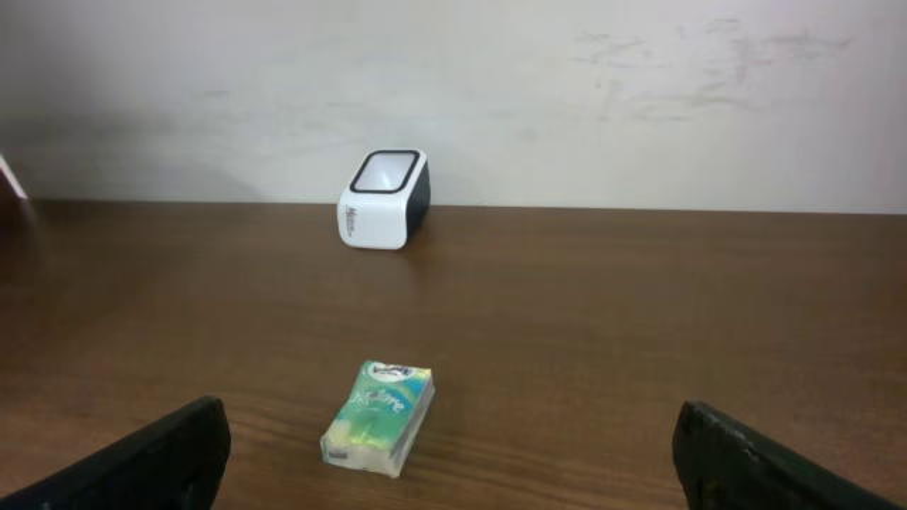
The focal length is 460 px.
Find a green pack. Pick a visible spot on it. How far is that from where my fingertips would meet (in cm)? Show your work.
Where the fingertips would meet: at (448, 422), depth ≈ 9.5 cm
Green pack: at (366, 439), depth ≈ 27.6 cm
Forward = object depth - fingertip depth = 27.6 - 9.5 = 18.1 cm
Right of the fingertips ≈ -5.0 cm
Down from the fingertips ≈ 7.8 cm
Straight-line distance = √(forward² + right² + down²) = √(18.1² + (-5.0)² + 7.8²) = 20.3 cm
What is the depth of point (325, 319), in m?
0.440
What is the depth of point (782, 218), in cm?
53.6
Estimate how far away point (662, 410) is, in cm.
30.9
